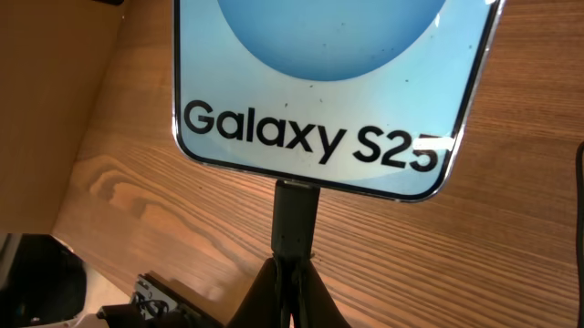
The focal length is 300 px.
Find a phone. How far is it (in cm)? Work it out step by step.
Position in the image: (325, 85)
Edge pixels: (174, 100), (471, 100)
Span in pixels = 471 - 174 = 297 px
Real span ~ 6.5 cm
Depth = focal length * real span / span in pixels = 300 * 6.5 / 297 = 6.6 cm
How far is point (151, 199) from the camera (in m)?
0.584
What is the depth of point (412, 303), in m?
0.331
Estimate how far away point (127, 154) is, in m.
0.657
